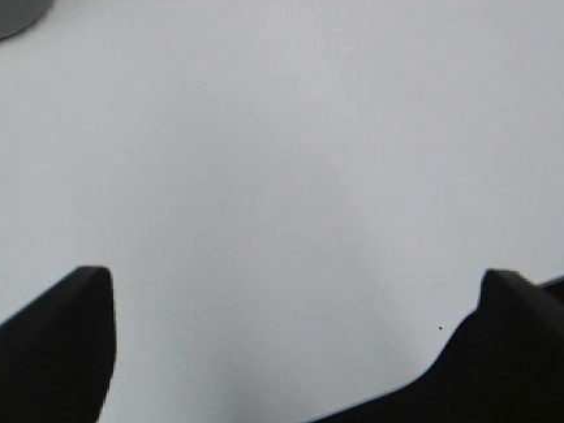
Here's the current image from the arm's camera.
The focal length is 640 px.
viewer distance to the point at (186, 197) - 14.5 inches
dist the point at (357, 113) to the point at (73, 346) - 12.2 inches
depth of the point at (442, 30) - 16.4 inches
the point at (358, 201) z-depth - 14.5 inches
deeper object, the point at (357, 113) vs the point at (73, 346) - The point at (357, 113)
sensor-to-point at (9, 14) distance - 15.3 inches
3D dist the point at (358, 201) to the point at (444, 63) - 4.5 inches
